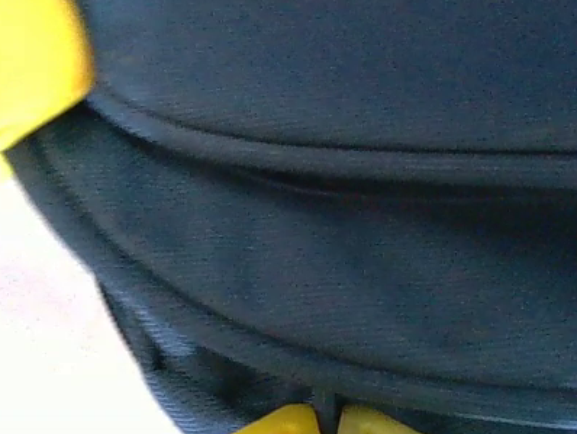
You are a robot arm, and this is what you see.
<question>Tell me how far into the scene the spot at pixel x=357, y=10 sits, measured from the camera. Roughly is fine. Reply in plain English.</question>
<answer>I'd say 9 cm.</answer>
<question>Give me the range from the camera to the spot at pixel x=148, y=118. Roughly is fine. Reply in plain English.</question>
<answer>I'd say 9 cm.</answer>
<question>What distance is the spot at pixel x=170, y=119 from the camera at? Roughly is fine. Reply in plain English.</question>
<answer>9 cm or so.</answer>
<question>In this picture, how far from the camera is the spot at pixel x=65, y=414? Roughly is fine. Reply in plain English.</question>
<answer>Somewhere near 22 cm.</answer>
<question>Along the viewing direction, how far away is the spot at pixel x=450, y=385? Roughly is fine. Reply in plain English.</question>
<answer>It's roughly 8 cm from the lens.</answer>
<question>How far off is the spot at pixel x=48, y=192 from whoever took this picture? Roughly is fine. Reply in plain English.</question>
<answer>Maybe 10 cm.</answer>
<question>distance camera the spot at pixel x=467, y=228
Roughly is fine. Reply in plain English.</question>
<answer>It's roughly 9 cm from the lens.</answer>
